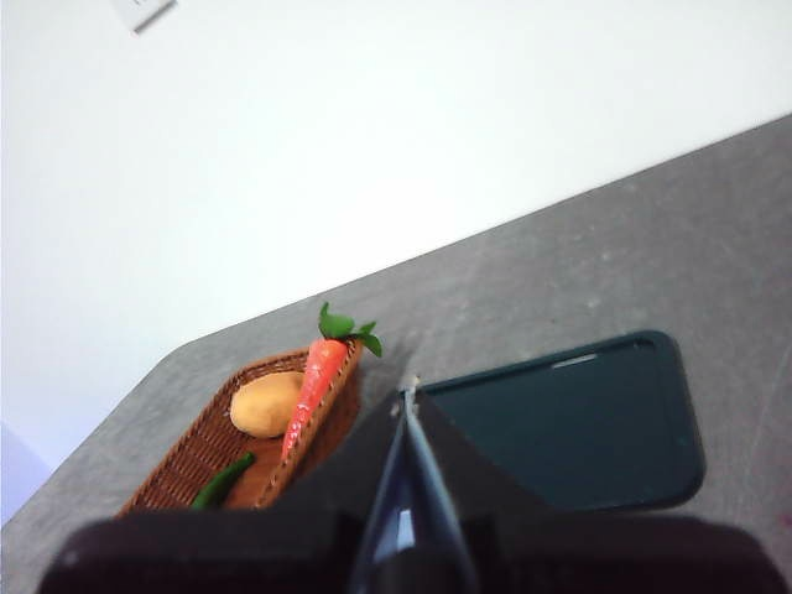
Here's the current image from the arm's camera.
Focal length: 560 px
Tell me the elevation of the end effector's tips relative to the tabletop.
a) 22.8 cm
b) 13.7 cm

a) 22.8 cm

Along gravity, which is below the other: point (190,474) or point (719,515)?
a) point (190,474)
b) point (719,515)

b) point (719,515)

